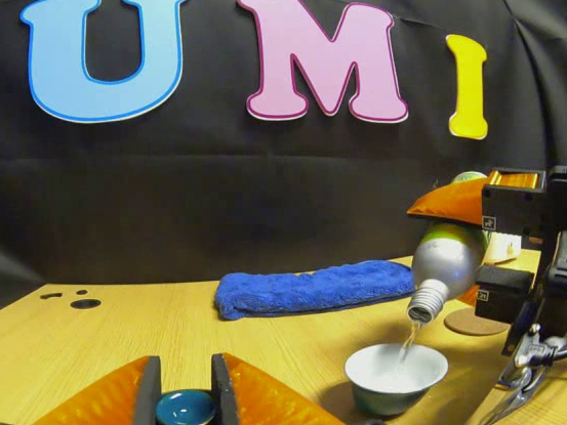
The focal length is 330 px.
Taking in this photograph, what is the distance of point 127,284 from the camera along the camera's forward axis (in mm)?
592

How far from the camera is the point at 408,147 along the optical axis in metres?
0.708

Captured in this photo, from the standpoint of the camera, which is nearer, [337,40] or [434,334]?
[434,334]

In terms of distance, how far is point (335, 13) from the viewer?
58.2cm

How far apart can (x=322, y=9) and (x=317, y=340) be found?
681 mm

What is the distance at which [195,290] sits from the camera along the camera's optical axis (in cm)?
58.9

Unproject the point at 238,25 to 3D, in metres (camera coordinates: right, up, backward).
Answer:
(-0.057, 0.402, -0.528)

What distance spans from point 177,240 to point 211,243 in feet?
0.217

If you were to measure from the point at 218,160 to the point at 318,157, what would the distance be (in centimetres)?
19.8

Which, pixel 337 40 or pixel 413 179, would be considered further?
pixel 413 179

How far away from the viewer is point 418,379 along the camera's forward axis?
0.695ft

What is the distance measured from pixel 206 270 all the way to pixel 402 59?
2.260ft

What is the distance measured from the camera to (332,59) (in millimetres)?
598

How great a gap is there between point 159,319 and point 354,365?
0.321 meters

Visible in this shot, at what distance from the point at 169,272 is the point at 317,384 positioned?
0.432 meters

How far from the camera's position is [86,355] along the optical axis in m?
0.288

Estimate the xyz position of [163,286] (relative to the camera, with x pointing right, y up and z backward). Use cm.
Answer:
(-23.4, -17.2, -61.2)

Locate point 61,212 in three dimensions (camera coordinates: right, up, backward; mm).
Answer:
(-406, -1, -504)

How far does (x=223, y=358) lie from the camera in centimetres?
13.3

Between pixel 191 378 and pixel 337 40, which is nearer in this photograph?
pixel 191 378

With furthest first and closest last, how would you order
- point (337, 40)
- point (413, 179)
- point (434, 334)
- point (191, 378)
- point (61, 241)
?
point (413, 179)
point (337, 40)
point (61, 241)
point (434, 334)
point (191, 378)

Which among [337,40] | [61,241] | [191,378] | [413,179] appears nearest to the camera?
[191,378]

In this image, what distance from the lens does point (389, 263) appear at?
2.062ft
